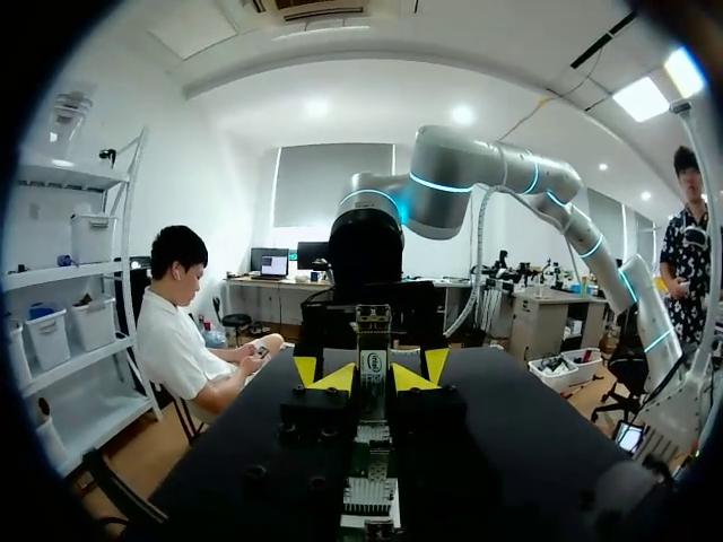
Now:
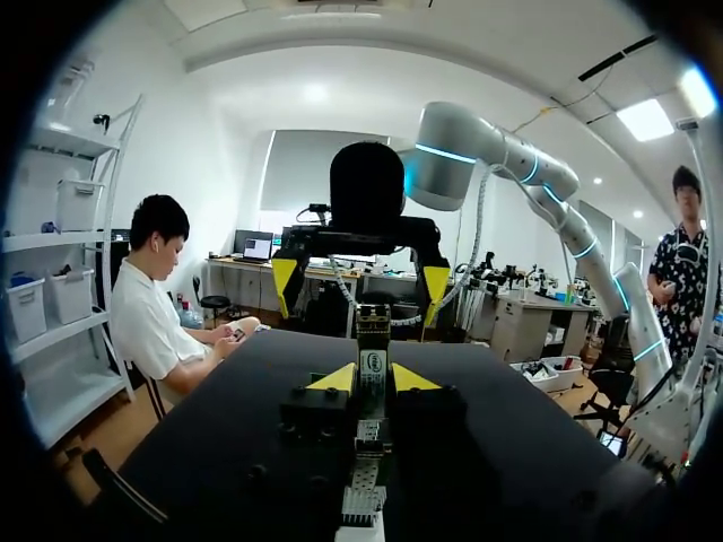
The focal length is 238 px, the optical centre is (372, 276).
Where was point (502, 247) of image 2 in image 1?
[514, 244]
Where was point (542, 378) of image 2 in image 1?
[562, 373]
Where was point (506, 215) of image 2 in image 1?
[516, 211]
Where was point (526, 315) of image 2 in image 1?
[543, 311]
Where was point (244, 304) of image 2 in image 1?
[265, 320]
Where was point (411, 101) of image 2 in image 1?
[411, 107]
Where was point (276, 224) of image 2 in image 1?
[290, 239]
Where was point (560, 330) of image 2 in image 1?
[578, 323]
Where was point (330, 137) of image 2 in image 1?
[336, 149]
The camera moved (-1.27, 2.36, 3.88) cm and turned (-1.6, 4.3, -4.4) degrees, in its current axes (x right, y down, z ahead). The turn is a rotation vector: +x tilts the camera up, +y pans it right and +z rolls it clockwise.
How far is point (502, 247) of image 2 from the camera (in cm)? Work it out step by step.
In image 1: (514, 244)
Lens distortion: too large to triangulate
Depth ~ 291.2 cm
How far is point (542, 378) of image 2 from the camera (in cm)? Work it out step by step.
In image 1: (562, 373)
Lens distortion: too large to triangulate
Depth ~ 140.0 cm
